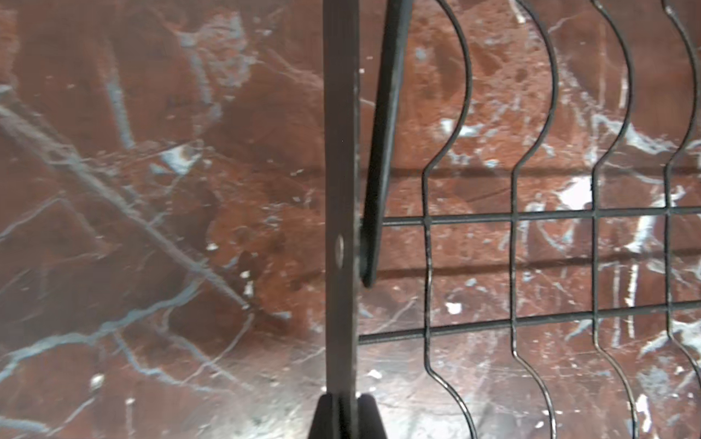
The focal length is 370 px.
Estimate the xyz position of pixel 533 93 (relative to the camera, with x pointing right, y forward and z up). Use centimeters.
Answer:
(8.3, 16.5, 5.4)

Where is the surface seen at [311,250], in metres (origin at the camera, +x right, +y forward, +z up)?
(-0.015, 0.146, -0.011)

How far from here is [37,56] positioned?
0.417 ft

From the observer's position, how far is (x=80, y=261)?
131mm

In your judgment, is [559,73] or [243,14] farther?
[559,73]

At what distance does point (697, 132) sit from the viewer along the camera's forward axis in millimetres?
183

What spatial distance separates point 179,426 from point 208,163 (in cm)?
9.2

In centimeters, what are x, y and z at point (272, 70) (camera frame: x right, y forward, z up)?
(-3.0, 14.2, 5.5)

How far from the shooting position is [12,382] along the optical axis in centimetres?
12.8

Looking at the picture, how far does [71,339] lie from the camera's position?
13.1 centimetres

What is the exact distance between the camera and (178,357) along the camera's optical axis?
138 mm

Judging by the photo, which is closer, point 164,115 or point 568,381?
point 164,115

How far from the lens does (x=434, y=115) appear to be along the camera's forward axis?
15.5cm

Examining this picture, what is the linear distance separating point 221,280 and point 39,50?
0.323 ft

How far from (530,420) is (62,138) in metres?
0.22

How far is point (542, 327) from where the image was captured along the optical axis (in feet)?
0.55

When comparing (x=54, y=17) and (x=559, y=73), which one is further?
(x=559, y=73)

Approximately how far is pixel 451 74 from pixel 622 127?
0.296 ft

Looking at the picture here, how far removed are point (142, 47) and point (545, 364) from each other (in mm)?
206

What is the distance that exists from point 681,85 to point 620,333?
0.392 feet

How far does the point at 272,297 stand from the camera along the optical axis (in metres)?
0.14
